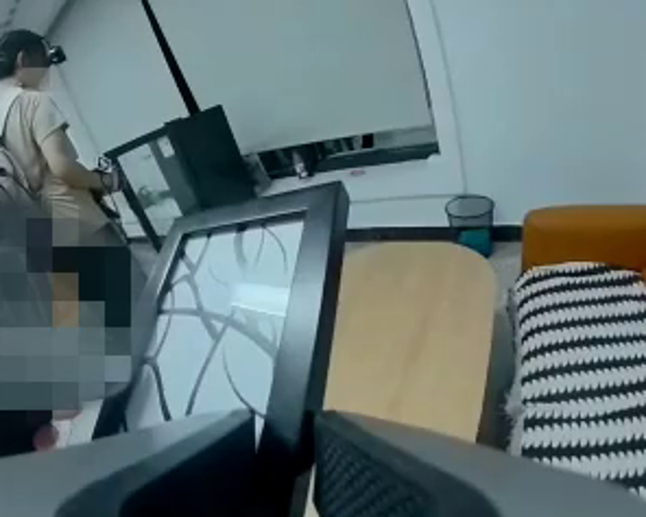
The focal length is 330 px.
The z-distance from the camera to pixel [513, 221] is 140 cm.
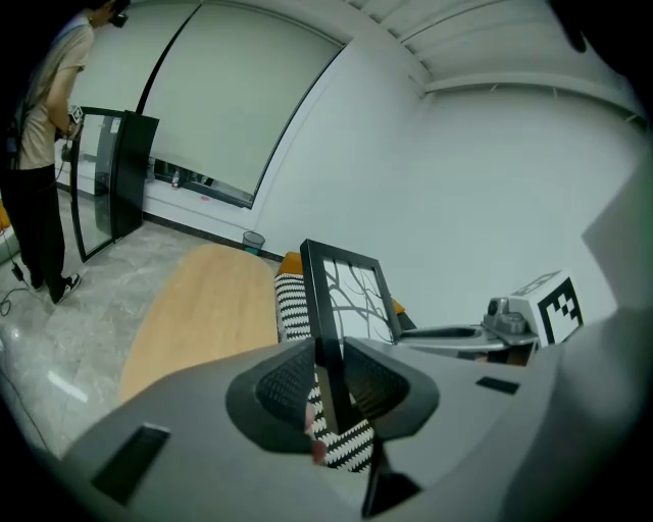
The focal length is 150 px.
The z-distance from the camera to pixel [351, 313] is 13 cm.
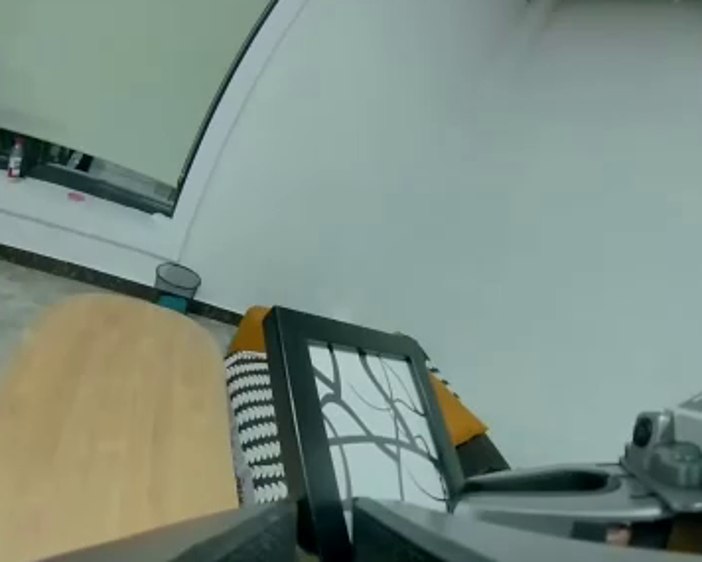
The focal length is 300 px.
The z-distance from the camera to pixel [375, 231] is 147 cm.
